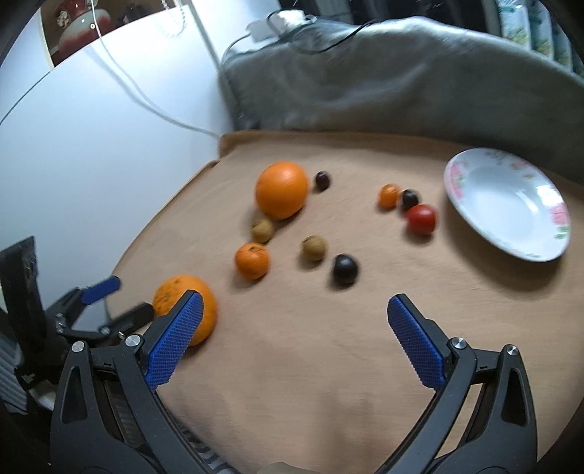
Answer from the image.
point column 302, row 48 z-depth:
26.4 centimeters.
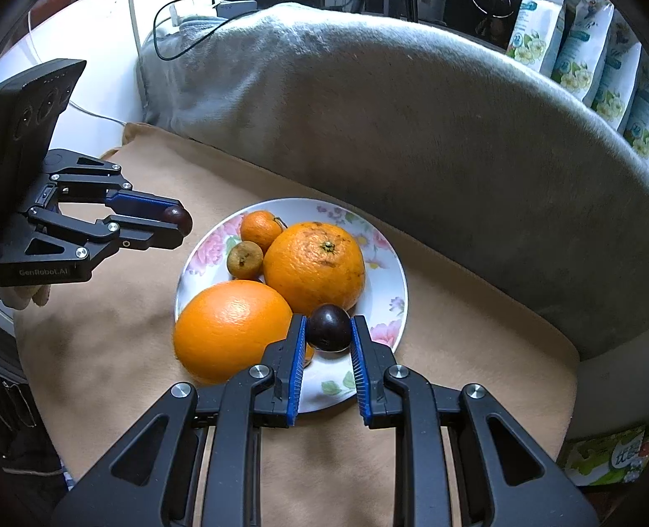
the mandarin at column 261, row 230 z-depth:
19.3 centimeters.
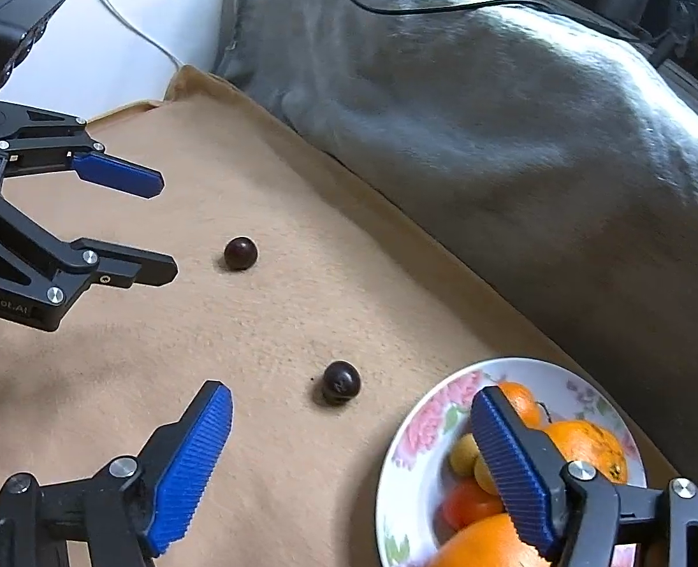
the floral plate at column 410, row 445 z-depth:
18.5 centimeters.
